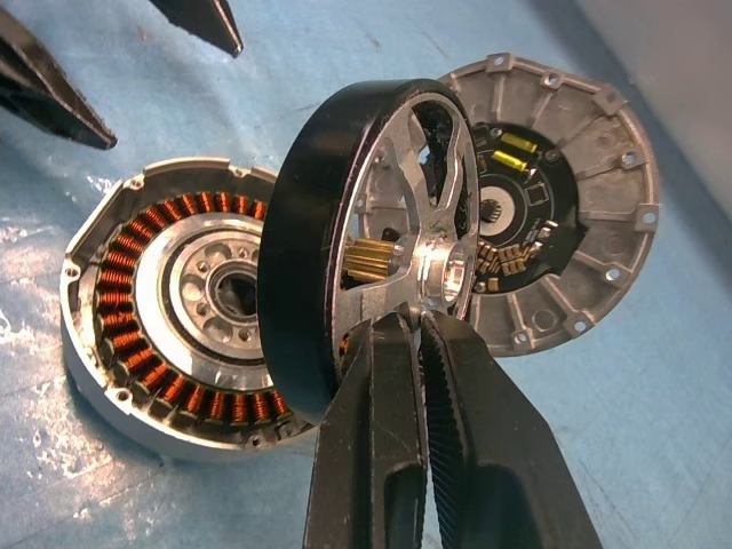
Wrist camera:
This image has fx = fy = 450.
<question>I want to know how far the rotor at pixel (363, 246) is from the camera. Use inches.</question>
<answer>~4.4 in</answer>
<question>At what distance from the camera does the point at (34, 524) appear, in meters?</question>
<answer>~0.127 m</answer>
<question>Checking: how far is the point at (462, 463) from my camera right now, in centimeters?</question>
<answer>~6.1 cm</answer>
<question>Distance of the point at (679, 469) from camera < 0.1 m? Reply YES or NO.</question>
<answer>NO</answer>
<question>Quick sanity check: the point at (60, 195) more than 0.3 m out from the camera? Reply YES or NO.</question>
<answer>NO</answer>
